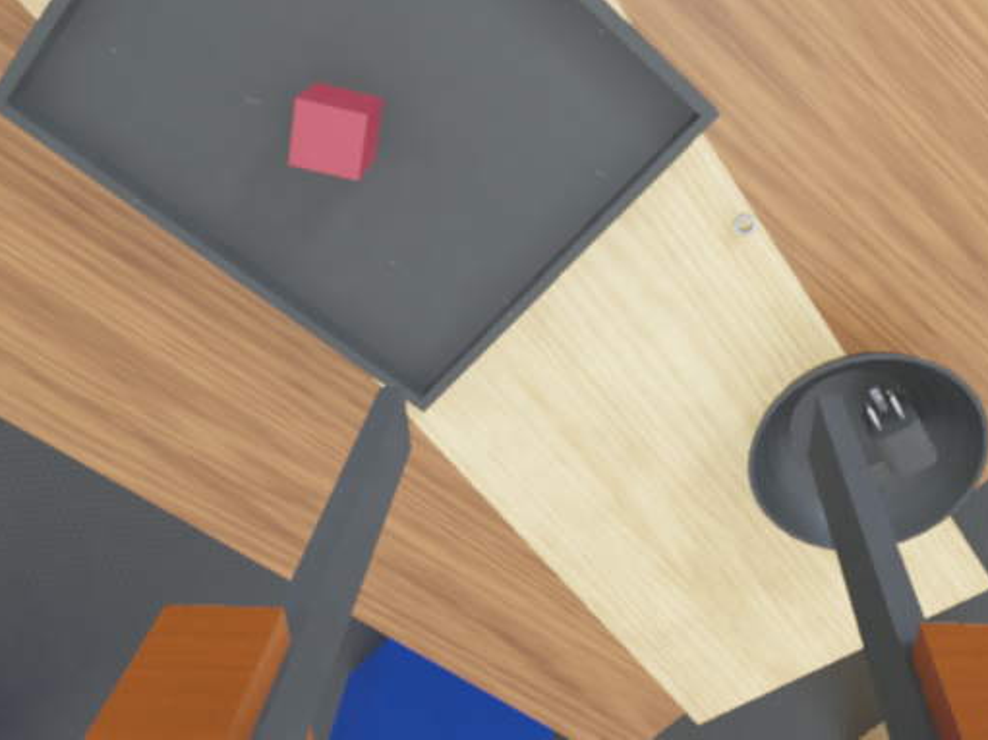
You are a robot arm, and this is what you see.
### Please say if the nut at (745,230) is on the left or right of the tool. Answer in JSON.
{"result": "right"}

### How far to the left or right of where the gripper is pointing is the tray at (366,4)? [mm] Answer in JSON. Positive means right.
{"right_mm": -112}

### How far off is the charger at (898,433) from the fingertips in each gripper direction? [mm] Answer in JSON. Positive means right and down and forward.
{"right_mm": 140, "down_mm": 170, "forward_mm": 221}

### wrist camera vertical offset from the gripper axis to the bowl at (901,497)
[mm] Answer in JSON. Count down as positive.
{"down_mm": 228}

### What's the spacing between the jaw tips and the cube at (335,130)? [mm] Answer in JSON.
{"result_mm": 253}

